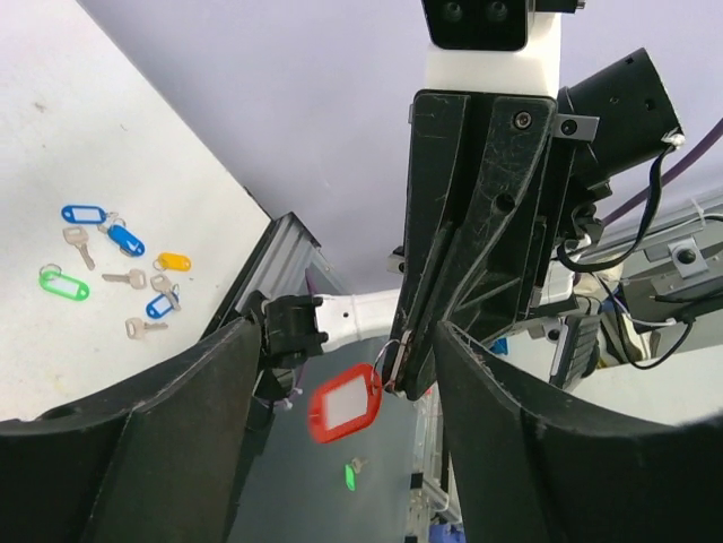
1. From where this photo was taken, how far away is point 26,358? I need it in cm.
41.7 cm
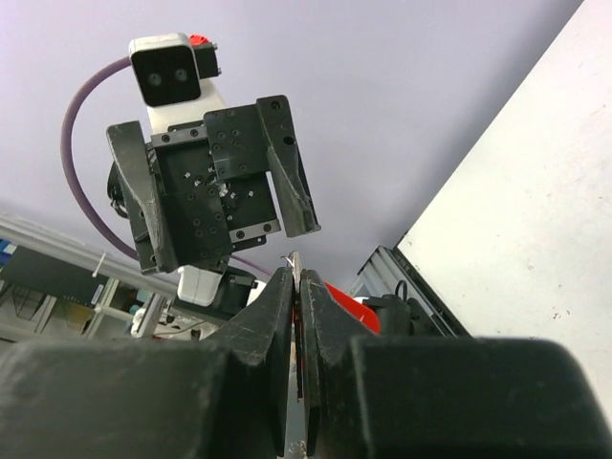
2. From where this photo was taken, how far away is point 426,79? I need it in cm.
73.2 cm
